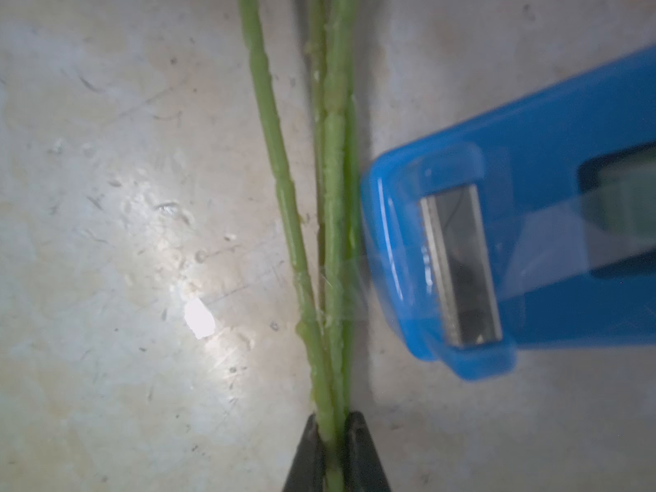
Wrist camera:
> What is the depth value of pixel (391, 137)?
Approximately 7.9 centimeters.
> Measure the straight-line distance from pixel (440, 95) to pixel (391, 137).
I get 1.7 centimeters.
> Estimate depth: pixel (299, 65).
Close to 7.8 centimeters.
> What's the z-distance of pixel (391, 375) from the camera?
Maybe 8.9 centimeters.
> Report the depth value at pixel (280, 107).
It's about 8.0 centimeters away.
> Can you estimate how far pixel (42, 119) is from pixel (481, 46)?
I'd say 12.8 centimeters.
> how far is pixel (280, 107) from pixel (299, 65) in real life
Best guess: 1.2 centimeters.
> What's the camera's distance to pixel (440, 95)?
The depth is 7.8 centimeters.
